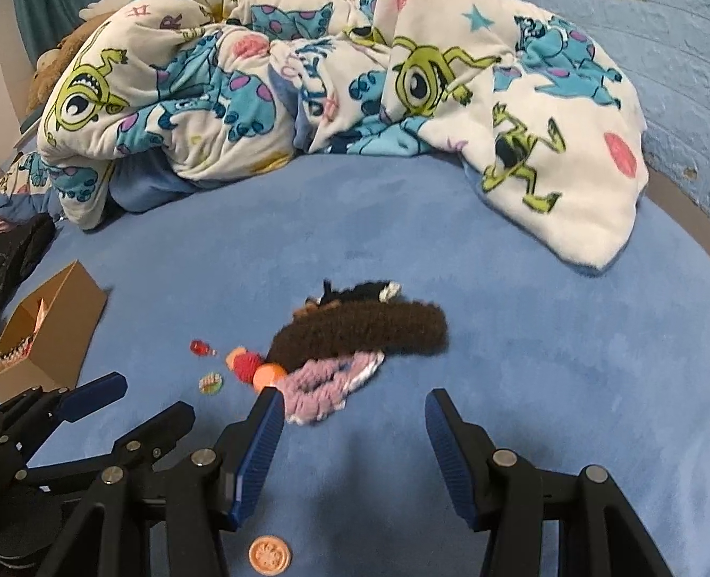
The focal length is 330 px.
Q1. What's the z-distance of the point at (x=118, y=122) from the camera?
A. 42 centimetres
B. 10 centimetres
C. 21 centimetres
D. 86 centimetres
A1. A

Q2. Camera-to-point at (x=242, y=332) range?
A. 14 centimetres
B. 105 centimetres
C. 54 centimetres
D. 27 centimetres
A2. D

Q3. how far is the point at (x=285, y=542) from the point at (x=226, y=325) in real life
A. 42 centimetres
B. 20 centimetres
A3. B

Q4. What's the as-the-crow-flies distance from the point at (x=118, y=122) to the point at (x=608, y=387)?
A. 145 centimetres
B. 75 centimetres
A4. B

